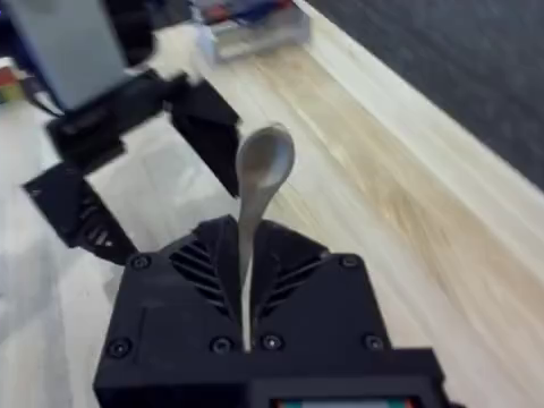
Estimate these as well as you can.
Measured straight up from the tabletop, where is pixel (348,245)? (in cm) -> 0.0
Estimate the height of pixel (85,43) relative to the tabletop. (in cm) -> 24.3
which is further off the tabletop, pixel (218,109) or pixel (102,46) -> pixel (102,46)
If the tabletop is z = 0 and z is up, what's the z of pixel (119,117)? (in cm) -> 17.8
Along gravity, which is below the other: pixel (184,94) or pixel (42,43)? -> pixel (184,94)
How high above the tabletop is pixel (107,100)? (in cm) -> 19.4
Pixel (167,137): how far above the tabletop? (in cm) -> 0.0
